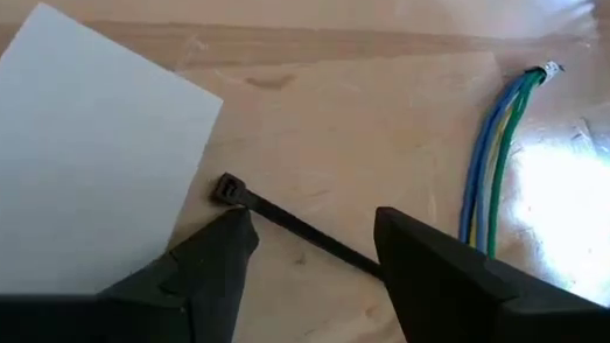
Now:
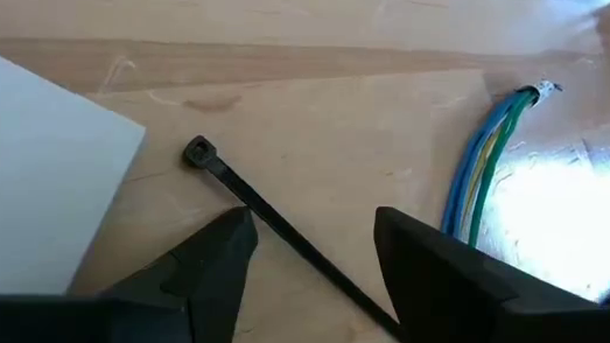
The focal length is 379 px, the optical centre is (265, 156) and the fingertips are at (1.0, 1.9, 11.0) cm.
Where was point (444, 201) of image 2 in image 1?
[467, 171]
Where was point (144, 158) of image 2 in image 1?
[219, 128]
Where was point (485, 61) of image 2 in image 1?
[497, 43]
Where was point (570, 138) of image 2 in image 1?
[572, 115]
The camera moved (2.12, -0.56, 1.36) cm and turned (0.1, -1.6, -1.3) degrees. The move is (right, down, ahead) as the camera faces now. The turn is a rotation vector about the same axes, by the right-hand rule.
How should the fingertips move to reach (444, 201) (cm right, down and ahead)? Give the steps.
Same point in image 1: (467, 171)
Lens distortion: small
With the camera's turn undone = (467, 171) rotated by (-0.1, 1.6, 1.3) degrees = (480, 177)
Disparity in x = 480 - 444 = 36 px
Pixels from centre = 480 - 265 = 215 px
Depth = (focal length * move right - pixels from centre * move ahead) / disparity = (379 * 2.12 - 215 * 1.36) / 36 = (803.48 - 292.4) / 36 = 511.08 / 36 = 14.2 cm
Right of the camera = (x - centre x) * depth / focal length = (444 - 265) * 14.2 / 379 = 6.7 cm
Down from the camera = (y - centre y) * depth / focal length = (201 - 156) * 14.2 / 379 = 1.7 cm
From the fingertips = (right, down, depth) - fingertips = (6.7, 1.7, 14.2) - (1.0, 1.9, 11.0) = (5.7, -0.2, 3.2) cm
Between the fingers? no
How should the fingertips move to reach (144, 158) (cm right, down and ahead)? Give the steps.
Same point in image 1: (219, 128)
Lens distortion: small
With the camera's turn undone = (219, 128) rotated by (-0.1, 1.6, 1.3) degrees = (230, 128)
Disparity in x = 230 - 144 = 86 px
Pixels from centre = 230 - 265 = -35 px
Depth = (focal length * move right - pixels from centre * move ahead) / disparity = (379 * 2.12 - (-35) * 1.36) / 86 = (803.48 - (-47.6)) / 86 = 851.08 / 86 = 9.9 cm
Right of the camera = (x - centre x) * depth / focal length = (144 - 265) * 9.9 / 379 = -3.2 cm
Down from the camera = (y - centre y) * depth / focal length = (158 - 156) * 9.9 / 379 = 0.1 cm
From the fingertips = (right, down, depth) - fingertips = (-3.2, 0.1, 9.9) - (1.0, 1.9, 11.0) = (-4.2, -1.8, -1.1) cm
Between the fingers? no
